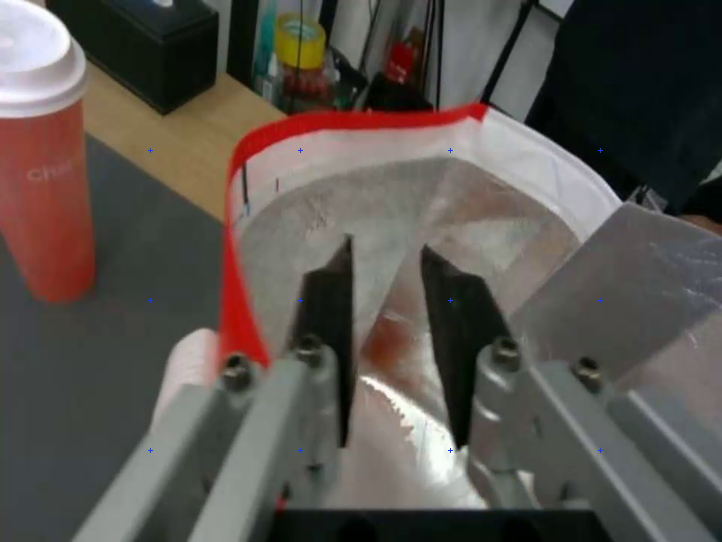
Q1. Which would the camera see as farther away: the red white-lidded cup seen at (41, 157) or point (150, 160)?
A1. point (150, 160)

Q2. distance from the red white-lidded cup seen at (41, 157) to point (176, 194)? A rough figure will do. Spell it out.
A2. two hundred ten millimetres

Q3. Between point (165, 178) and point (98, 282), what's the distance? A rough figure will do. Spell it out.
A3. one hundred forty-six millimetres

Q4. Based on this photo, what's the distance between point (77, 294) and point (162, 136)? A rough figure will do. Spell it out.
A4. two hundred twenty-four millimetres

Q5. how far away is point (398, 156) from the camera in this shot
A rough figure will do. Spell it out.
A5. two hundred three millimetres

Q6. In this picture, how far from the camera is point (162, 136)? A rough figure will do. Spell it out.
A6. five hundred nineteen millimetres

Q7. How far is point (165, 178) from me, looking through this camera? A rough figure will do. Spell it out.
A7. four hundred eighty-four millimetres

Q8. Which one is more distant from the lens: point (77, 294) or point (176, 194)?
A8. point (176, 194)

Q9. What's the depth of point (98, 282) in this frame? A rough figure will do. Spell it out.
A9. three hundred eighty millimetres

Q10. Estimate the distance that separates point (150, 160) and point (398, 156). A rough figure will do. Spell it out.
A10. four hundred twenty-four millimetres

